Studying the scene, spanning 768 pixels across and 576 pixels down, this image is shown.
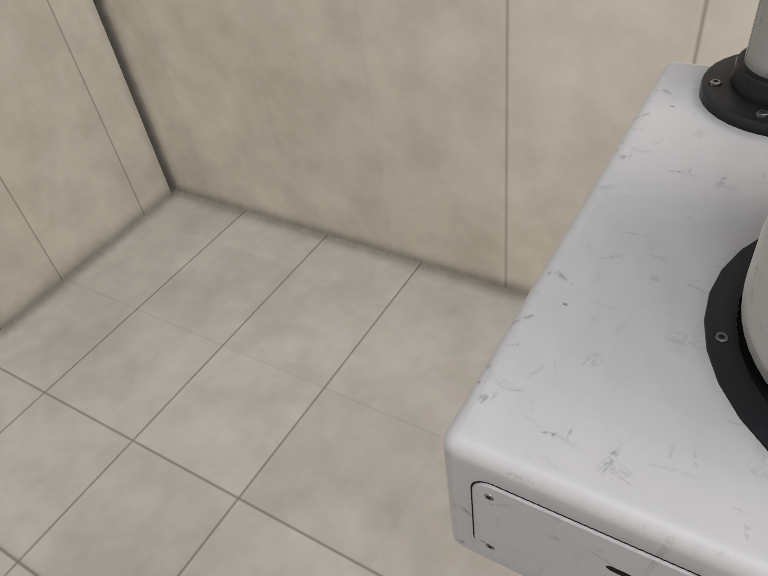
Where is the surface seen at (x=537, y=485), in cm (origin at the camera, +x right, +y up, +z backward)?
(5.1, -6.5, -22.4)

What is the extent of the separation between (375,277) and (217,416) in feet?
1.622

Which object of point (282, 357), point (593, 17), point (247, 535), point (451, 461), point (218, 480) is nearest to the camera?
point (451, 461)

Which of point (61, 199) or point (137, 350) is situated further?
point (61, 199)

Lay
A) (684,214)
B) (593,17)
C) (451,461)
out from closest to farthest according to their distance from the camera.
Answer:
(451,461) → (684,214) → (593,17)

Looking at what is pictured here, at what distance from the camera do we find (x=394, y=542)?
1137 mm

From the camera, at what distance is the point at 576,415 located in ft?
0.781

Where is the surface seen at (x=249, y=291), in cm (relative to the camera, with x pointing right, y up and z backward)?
(-32.6, -0.8, -164.1)

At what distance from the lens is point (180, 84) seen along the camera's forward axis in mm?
1678

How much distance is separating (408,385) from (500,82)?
0.610 meters

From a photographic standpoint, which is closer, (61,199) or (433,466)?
(433,466)

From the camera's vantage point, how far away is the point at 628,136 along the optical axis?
0.361 metres

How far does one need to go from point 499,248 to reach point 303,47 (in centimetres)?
59.0

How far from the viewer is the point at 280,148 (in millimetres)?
1638

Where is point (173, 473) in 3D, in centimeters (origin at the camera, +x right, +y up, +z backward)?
(-40.1, -35.3, -128.8)

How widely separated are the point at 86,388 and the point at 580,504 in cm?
145.1

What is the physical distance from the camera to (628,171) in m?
0.338

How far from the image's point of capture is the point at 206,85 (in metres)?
1.630

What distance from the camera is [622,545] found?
0.217 m

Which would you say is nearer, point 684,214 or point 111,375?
point 684,214

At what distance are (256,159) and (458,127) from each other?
612 millimetres

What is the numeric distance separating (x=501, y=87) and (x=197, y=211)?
1.028 m

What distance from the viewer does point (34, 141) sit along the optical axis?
158.5 centimetres
